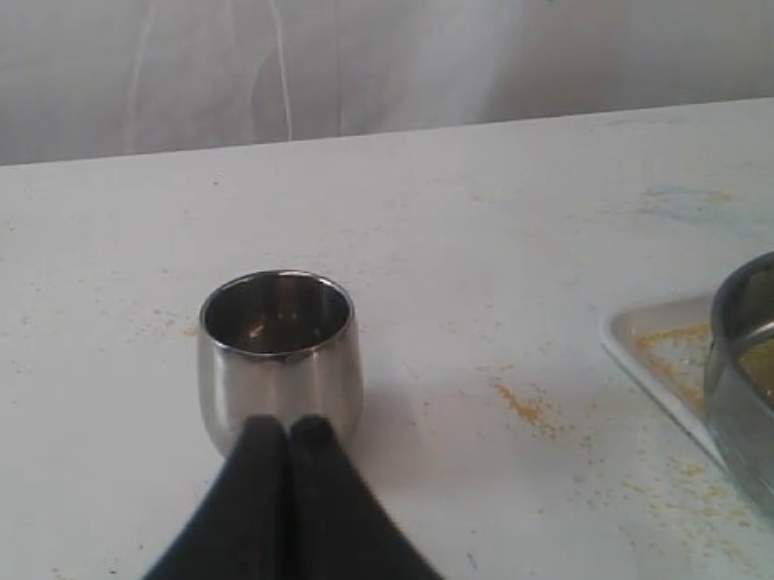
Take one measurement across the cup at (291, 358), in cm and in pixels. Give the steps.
Actual size ≈ 6.8 cm
Edges: (198, 367), (358, 352)
Size in pixels = √((358 - 198)² + (367 - 352)²) = 161 px
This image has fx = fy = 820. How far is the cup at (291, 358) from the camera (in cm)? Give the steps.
Distance = focal length · actual size / size in pixels = 820 · 6.8 / 161 = 34.6 cm
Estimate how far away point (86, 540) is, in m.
0.342
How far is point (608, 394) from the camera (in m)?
0.407
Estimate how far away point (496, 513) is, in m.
0.343
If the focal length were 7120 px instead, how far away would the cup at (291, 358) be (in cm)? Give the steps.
Distance = focal length · actual size / size in pixels = 7120 · 6.8 / 161 = 300.7 cm
